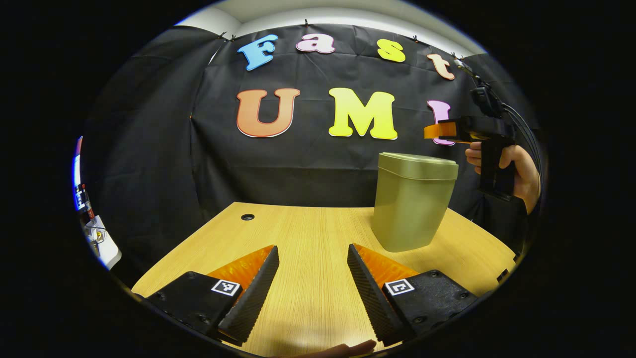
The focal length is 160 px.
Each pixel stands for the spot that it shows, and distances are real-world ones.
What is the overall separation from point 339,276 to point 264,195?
510 mm

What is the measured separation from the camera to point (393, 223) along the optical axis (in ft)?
1.143

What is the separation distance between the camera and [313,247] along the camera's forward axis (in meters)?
0.394

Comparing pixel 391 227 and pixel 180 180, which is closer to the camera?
pixel 391 227

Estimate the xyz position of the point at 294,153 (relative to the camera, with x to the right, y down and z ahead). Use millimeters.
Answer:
(-93, -133, 651)

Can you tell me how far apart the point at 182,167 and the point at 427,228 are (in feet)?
3.220

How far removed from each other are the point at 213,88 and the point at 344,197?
0.905 metres

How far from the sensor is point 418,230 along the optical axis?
334 mm

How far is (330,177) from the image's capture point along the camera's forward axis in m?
0.682

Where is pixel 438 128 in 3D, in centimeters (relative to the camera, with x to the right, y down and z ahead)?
(22.5, -11.2, 21.4)

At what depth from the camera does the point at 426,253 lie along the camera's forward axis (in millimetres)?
322

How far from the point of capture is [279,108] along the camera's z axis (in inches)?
23.99

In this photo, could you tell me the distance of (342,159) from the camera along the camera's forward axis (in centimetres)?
67.3

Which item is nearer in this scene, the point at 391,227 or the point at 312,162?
the point at 391,227

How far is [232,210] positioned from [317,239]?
38.9 cm

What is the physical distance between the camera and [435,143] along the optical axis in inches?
23.15

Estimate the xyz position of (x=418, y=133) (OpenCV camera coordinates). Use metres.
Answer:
(0.464, -0.248, 0.586)

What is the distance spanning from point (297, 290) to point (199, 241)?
32.5cm

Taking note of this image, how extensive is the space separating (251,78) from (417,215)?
2.920 ft

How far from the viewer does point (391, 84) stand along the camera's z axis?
57.3 centimetres
